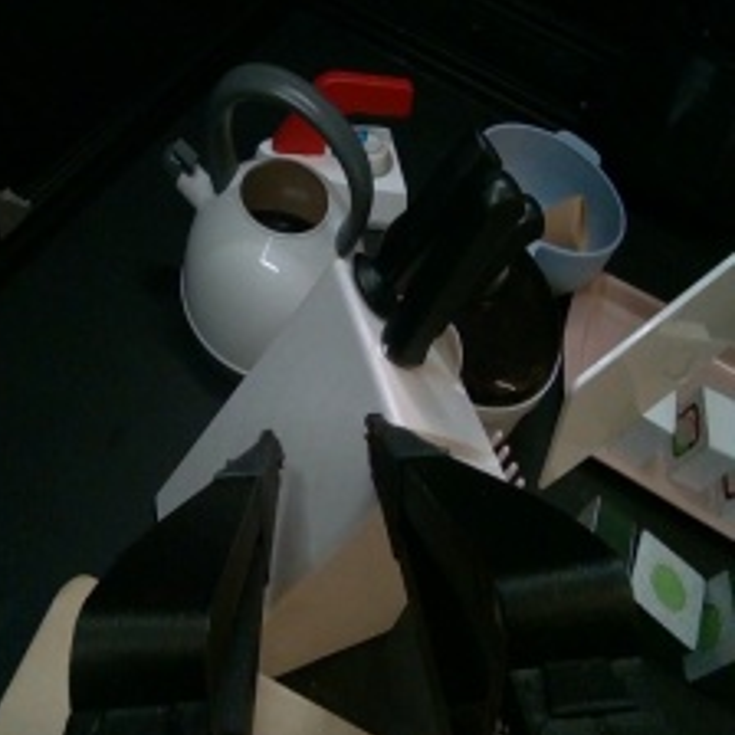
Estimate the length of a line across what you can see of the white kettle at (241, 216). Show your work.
Real size ≈ 12.7 cm
Edge pixels: (182, 286), (333, 109)
Size in the image = √((333 - 182)² + (286 - 109)²) = 233 px
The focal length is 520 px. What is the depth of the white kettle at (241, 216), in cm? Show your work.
Distance = focal length · real size / size in the image = 520 · 12.7 / 233 = 28.3 cm
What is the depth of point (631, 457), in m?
0.328
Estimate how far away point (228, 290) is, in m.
0.300
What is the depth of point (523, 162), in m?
0.414
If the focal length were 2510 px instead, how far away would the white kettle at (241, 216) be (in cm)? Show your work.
Distance = focal length · real size / size in the image = 2510 · 12.7 / 233 = 136.8 cm
